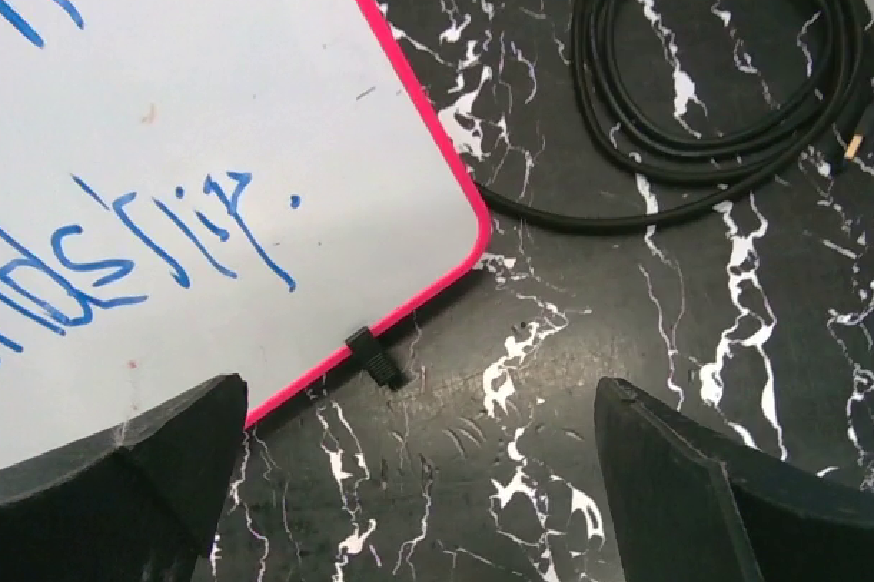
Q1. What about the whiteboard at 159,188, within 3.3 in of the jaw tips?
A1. no

